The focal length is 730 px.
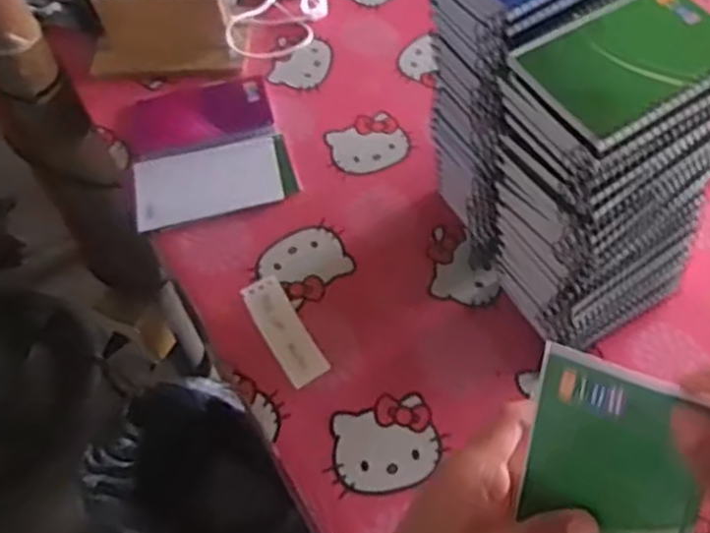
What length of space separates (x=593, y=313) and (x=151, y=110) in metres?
0.496

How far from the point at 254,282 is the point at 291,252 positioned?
0.042 m

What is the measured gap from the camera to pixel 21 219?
1.698m

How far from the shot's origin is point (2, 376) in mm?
1562

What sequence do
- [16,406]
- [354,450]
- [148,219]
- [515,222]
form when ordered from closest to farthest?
[515,222] → [354,450] → [148,219] → [16,406]

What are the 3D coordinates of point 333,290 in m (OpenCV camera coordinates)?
(-0.014, 0.019, 0.653)

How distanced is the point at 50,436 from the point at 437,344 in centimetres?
122.0

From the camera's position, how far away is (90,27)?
0.820 m

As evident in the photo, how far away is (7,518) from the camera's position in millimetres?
1629

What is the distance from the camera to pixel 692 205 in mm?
501

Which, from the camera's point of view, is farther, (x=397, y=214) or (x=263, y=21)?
(x=263, y=21)

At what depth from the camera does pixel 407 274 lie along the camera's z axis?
0.650 meters

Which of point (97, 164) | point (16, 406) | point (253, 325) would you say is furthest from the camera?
point (16, 406)

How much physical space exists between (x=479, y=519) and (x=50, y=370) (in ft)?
4.535

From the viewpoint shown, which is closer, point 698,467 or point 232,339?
point 698,467

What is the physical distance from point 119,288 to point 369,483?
2.013 feet

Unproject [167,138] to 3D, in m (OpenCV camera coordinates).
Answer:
(-0.182, -0.132, 0.759)

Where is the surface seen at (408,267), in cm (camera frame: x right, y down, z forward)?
(5.1, -0.1, 65.4)

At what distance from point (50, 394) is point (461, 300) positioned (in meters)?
1.191

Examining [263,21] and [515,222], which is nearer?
[515,222]

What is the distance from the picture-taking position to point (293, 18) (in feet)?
2.747

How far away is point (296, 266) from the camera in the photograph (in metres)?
0.670

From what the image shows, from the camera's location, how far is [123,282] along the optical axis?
1.051m
